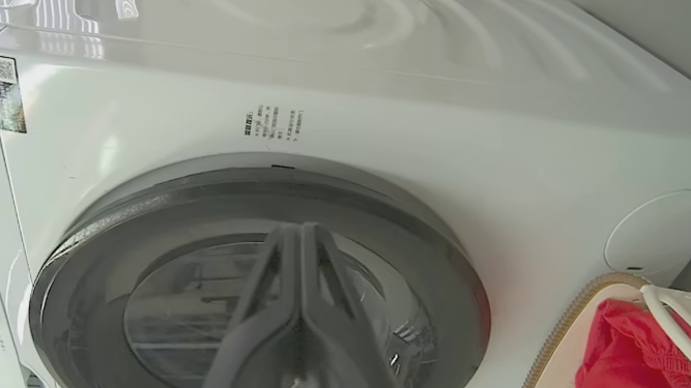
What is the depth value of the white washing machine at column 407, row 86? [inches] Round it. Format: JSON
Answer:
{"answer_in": 16}
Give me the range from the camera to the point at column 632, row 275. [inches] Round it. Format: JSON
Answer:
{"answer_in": 20}
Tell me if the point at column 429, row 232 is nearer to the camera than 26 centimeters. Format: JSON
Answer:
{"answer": false}
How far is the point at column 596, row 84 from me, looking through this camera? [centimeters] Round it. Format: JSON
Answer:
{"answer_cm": 48}
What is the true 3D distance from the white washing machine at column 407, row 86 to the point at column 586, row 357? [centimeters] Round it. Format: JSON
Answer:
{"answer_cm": 33}
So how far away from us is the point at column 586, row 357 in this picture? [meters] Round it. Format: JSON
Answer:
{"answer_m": 0.54}
